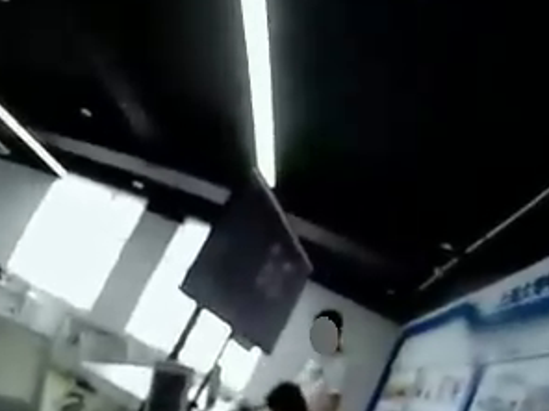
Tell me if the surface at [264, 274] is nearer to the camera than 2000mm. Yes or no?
Yes
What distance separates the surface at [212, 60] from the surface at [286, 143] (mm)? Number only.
917
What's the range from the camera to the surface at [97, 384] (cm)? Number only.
188.2
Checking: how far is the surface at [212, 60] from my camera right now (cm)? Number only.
272.1
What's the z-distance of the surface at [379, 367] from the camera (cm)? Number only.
426.9
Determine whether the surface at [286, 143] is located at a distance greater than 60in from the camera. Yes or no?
Yes
